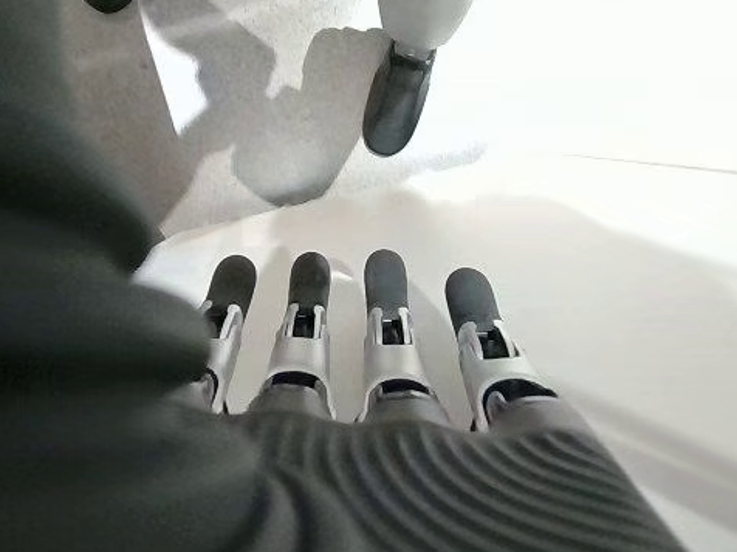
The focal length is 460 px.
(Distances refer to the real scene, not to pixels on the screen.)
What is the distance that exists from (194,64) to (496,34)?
0.366 metres

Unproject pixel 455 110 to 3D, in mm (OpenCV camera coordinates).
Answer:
(107, -208, 598)

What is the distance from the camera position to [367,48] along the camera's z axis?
551 millimetres

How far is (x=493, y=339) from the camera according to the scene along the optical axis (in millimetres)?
107

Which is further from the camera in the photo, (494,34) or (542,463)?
(494,34)

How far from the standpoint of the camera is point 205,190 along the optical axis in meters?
0.593

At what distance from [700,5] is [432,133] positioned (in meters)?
0.328

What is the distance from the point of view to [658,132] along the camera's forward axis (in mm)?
605

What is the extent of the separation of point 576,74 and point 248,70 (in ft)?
1.300

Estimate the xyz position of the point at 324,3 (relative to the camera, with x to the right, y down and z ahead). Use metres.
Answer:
(-0.052, -0.316, 0.536)

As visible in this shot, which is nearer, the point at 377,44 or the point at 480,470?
the point at 480,470

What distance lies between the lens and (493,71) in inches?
23.20

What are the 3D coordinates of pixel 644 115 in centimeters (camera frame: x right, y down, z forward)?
(32.9, -19.4, 60.4)

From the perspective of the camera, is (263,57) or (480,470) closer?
(480,470)

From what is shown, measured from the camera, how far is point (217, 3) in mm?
532

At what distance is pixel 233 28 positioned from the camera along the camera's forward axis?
1.772 ft

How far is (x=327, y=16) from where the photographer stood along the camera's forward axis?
1.771 ft

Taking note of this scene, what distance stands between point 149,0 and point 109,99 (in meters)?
0.128

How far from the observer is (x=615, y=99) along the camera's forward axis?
0.601m

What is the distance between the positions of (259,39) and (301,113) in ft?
0.320

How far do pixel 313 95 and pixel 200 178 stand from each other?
0.181m
